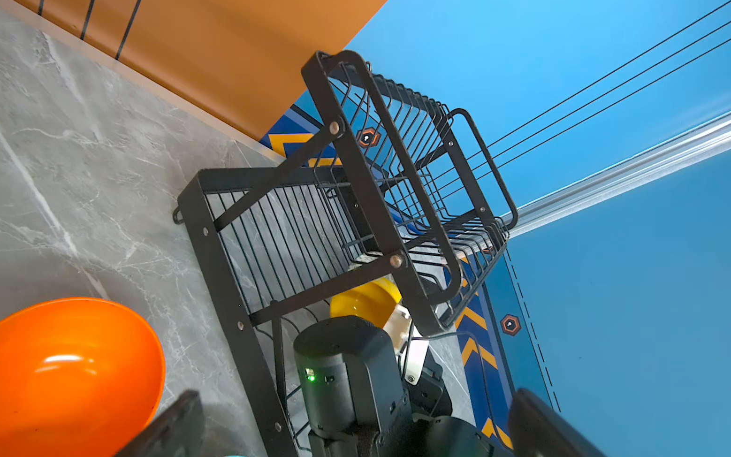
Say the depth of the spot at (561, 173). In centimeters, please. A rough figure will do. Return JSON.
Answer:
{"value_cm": 69}
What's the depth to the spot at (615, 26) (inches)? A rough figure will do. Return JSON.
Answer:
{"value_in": 17}
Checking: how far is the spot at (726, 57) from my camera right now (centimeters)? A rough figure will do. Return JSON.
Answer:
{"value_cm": 49}
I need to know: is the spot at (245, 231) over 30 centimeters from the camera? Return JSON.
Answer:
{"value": true}
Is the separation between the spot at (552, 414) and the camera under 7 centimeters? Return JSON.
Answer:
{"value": false}
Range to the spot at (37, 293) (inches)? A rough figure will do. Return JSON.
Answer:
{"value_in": 10}
